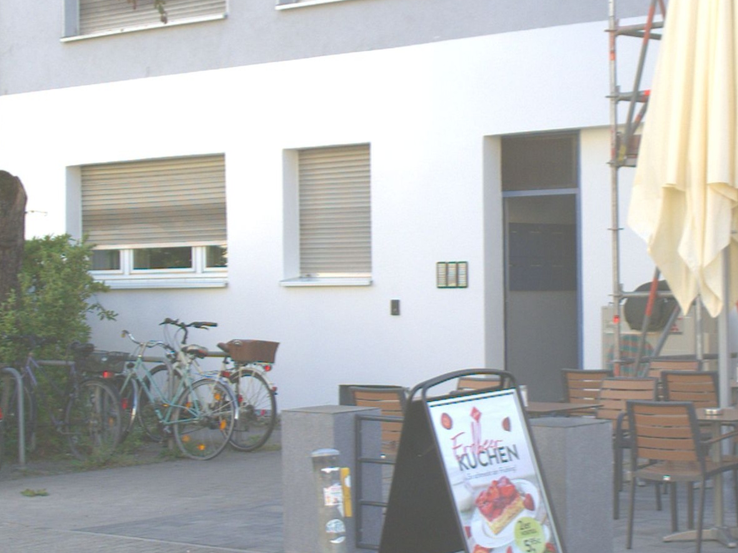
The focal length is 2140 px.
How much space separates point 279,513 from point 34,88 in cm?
1196

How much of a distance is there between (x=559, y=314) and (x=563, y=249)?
25.2 inches

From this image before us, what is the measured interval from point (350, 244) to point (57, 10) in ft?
17.1

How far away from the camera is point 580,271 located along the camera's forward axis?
2172cm

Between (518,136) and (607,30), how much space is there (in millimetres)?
1347

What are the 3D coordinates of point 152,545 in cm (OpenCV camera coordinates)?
(-131, 161, 1284)

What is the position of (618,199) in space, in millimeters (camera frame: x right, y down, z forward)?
(2284, -702, 19740)

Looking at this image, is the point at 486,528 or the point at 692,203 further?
the point at 692,203

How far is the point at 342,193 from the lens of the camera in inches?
866

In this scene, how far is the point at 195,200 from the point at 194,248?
538 millimetres

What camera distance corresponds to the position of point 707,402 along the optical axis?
14380 millimetres

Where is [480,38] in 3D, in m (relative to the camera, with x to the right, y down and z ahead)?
(1.06, -2.26, 20.51)

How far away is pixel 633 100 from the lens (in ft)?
63.3

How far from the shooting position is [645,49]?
19.2 meters

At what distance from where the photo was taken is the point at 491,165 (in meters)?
20.4

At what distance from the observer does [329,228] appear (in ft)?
72.6

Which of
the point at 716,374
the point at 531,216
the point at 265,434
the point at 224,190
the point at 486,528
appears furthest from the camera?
the point at 224,190

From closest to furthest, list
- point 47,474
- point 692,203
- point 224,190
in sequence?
point 692,203 < point 47,474 < point 224,190

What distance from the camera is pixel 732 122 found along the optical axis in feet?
43.4

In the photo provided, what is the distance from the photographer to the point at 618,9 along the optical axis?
63.8 feet

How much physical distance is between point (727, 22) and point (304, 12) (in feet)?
30.0

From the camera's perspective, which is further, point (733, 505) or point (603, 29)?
point (603, 29)

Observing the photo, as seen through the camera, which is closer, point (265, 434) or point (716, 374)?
point (716, 374)
